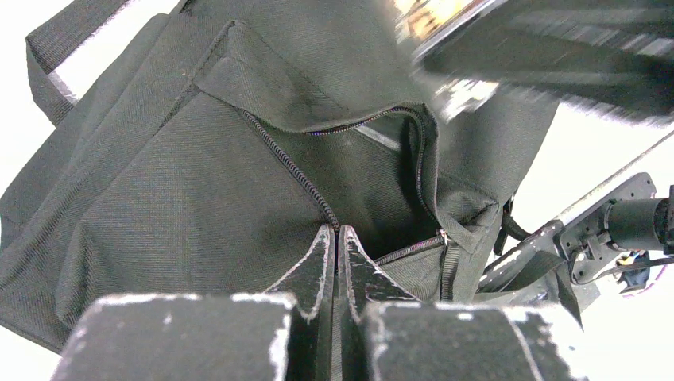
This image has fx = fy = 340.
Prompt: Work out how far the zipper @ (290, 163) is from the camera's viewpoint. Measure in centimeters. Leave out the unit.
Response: 21.2

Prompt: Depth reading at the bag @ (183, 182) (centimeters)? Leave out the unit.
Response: 19.0

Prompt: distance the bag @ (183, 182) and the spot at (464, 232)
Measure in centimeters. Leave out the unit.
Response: 16.6

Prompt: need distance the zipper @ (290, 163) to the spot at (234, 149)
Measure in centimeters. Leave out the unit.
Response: 3.4

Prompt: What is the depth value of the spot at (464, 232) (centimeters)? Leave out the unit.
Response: 20.7

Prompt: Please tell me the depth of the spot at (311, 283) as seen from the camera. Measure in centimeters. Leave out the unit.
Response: 8.6

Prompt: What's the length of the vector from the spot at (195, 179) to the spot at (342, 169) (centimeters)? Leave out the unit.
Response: 9.2

